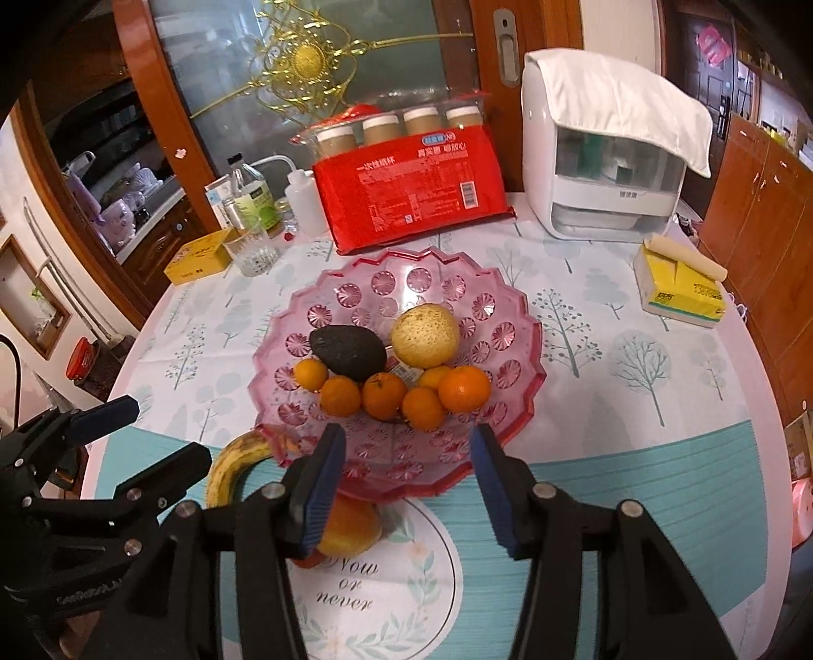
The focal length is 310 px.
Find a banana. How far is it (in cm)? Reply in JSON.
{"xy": [249, 448], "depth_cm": 27.7}
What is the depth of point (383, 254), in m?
0.35
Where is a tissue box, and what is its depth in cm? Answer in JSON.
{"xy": [201, 257], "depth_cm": 51.2}
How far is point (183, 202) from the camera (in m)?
1.21
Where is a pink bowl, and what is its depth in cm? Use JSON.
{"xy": [394, 461], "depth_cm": 24.3}
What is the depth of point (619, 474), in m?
0.23
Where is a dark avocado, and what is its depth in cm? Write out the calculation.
Location: (351, 351)
Edges: (310, 335), (385, 364)
Size in the image = √((385 − 310)² + (364 − 335)²) = 80 px
True size ≈ 8.2 cm
Distance from the camera = focal length × true size ÷ size in the image = 310 × 8.2 ÷ 80 = 31.8 cm
